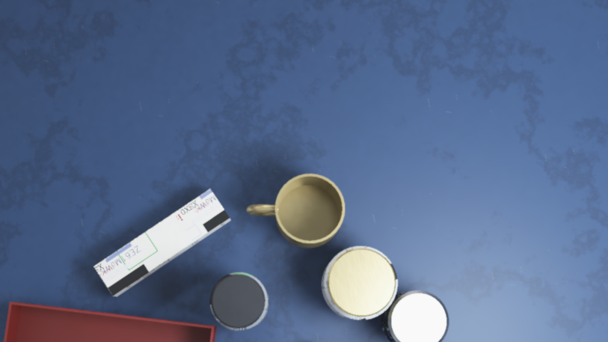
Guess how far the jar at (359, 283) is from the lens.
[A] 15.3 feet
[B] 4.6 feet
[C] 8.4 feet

B

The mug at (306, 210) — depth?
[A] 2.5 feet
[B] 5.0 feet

B

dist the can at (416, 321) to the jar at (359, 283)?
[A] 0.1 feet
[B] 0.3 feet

B

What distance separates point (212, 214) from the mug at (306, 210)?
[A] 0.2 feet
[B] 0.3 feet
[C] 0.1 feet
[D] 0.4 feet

D

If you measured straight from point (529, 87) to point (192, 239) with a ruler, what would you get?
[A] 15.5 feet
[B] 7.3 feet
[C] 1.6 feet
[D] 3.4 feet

C

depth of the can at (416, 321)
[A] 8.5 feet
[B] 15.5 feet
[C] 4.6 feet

C

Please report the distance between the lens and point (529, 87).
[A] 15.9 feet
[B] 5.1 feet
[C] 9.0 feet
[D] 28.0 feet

B

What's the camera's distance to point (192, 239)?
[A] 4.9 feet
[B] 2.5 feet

A

